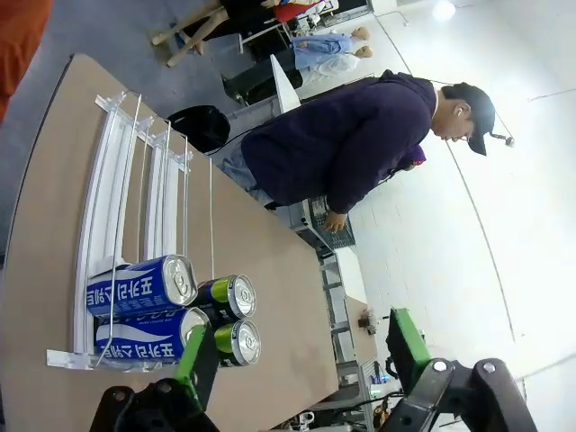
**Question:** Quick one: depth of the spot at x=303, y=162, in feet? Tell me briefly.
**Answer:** 3.3 feet, roughly.

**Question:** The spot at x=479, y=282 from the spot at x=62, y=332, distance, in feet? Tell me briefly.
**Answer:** Approximately 14.1 feet.

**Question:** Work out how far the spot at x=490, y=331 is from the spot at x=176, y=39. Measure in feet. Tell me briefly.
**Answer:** That's roughly 15.5 feet.

